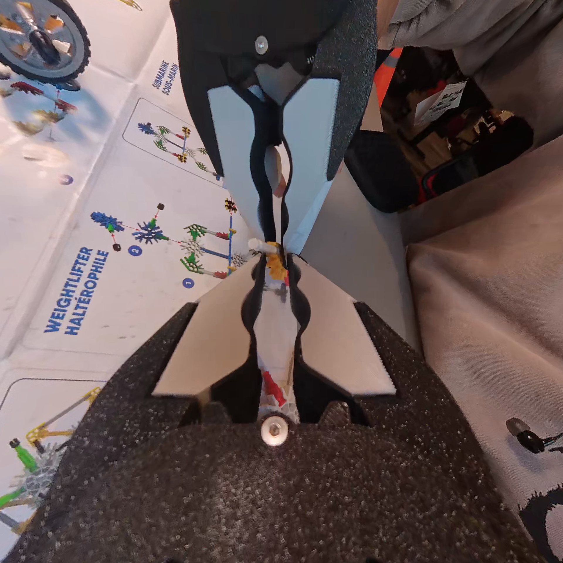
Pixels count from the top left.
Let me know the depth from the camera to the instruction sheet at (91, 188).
13.3 cm
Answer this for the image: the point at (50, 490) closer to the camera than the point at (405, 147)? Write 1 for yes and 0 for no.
1
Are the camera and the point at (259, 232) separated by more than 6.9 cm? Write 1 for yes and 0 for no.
1
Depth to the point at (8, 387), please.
9.2 cm
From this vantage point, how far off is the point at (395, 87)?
255.8 cm
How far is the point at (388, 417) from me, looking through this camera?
5.9 cm
